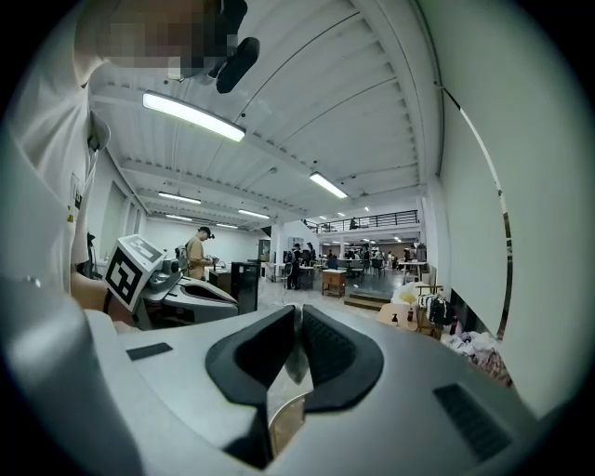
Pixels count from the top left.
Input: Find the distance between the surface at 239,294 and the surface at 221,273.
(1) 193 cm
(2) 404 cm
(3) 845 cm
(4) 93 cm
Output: (4)
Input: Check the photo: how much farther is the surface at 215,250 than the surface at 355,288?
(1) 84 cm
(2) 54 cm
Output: (1)
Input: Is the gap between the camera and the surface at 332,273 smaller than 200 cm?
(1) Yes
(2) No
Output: (2)
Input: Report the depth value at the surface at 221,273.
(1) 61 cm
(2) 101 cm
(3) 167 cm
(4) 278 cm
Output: (4)
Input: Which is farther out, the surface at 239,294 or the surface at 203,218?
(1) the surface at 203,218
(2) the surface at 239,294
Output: (1)
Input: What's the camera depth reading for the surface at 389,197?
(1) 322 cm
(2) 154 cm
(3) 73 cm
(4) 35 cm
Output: (1)
